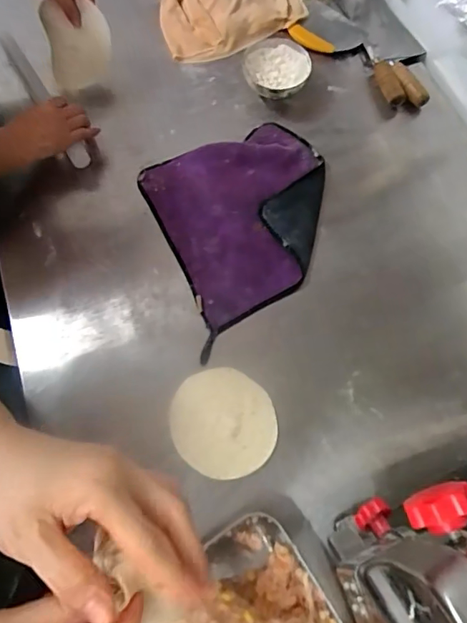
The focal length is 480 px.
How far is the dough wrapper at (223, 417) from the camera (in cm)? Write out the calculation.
Endpoints: (222, 367), (222, 480)
True span: about 14.4 cm
Apparent span = 480 - 367 = 113 px
Depth = focal length * true span / apparent span = 480 * 14.4 / 113 = 61.2 cm
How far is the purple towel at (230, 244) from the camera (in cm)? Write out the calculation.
Endpoints: (140, 172), (208, 362)
True span: about 30.8 cm
Apparent span = sqrt((208 - 140)^2 + (362 - 172)^2) = 202 px
Depth = focal length * true span / apparent span = 480 * 30.8 / 202 = 73.2 cm
